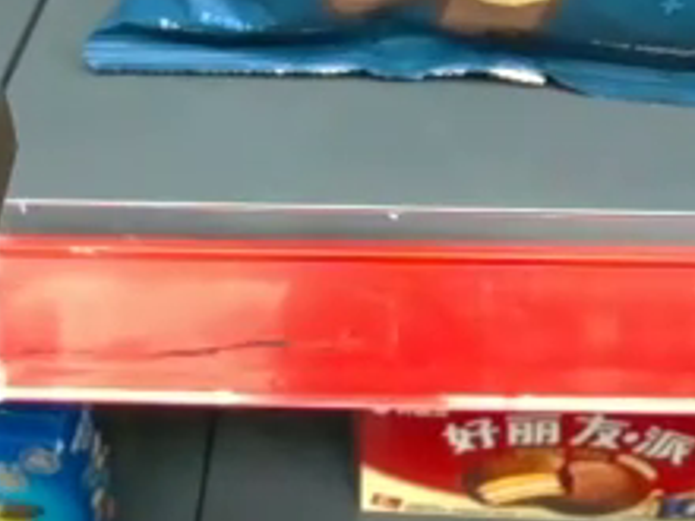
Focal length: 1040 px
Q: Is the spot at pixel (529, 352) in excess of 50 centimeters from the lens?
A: No
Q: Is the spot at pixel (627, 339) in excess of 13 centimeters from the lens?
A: Yes
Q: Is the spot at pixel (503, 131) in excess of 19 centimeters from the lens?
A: Yes
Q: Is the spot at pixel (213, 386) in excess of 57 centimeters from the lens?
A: No
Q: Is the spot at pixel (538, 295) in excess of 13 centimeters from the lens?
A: Yes
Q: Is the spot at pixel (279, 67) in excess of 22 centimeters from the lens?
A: Yes
